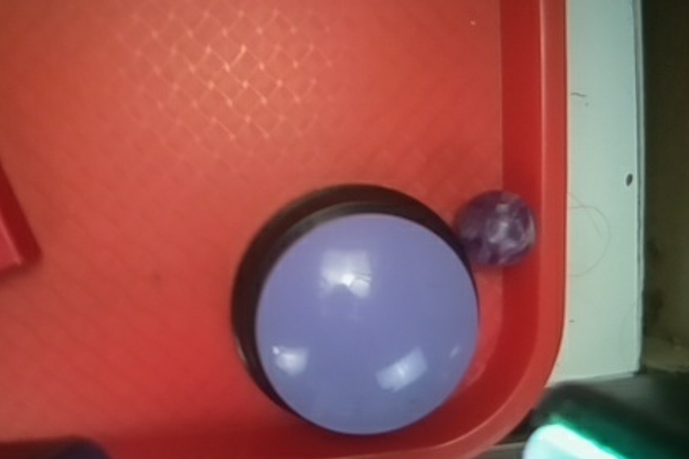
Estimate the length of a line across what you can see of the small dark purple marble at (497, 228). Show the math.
True size ≈ 2.5 cm
Endpoints: (480, 194), (514, 262)
Apparent size = √((514 − 480)² + (262 − 194)²) = 76 px
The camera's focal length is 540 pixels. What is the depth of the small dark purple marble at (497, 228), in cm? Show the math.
Distance from the camera = focal length × true size ÷ apparent size = 540 × 2.5 ÷ 76 = 17.8 cm
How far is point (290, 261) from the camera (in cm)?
15.6
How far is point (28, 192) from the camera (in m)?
0.18
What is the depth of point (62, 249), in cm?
18.0
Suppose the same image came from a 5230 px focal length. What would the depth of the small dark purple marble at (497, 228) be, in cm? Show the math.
Distance from the camera = focal length × true size ÷ apparent size = 5230 × 2.5 ÷ 76 = 172.0 cm
